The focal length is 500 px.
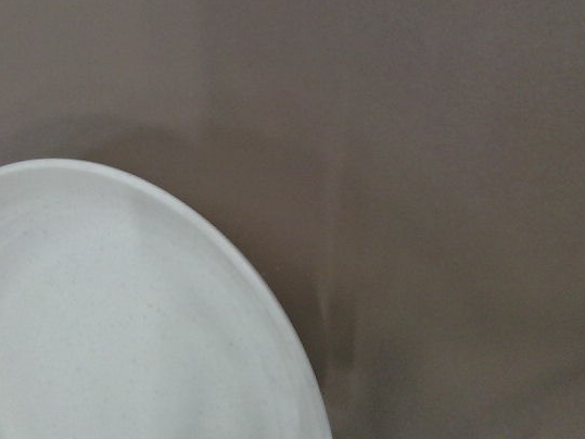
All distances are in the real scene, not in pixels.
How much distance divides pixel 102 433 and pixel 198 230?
10.1 cm

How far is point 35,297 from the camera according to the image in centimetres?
20.3

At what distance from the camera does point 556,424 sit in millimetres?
162

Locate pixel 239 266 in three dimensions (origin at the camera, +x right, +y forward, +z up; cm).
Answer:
(-1.8, 16.8, -1.6)

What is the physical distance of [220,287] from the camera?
17.4 centimetres

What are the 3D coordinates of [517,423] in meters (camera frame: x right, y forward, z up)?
(0.074, 0.166, -0.067)

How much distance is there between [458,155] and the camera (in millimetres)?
153

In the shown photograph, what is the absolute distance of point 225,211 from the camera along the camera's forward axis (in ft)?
0.60

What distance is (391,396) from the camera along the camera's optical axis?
0.584ft

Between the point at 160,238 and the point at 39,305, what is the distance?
0.07 m

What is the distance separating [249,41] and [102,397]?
0.15 metres

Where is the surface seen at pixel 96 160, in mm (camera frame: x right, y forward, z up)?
(-77, 195, 23)

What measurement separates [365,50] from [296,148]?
3.8cm

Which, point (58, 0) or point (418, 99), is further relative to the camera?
point (58, 0)

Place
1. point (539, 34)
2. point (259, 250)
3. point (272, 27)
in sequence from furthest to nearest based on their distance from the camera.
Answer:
point (259, 250)
point (272, 27)
point (539, 34)

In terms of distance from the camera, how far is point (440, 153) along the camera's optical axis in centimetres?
15.4

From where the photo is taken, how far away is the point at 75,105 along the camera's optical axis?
19.1 cm

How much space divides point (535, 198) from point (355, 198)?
0.05 meters

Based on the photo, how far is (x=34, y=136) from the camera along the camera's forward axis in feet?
0.66

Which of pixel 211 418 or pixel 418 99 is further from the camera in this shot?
pixel 211 418

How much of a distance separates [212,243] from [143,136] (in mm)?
50

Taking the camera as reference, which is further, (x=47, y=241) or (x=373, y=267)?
(x=47, y=241)

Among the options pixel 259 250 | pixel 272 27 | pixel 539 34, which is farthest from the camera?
pixel 259 250
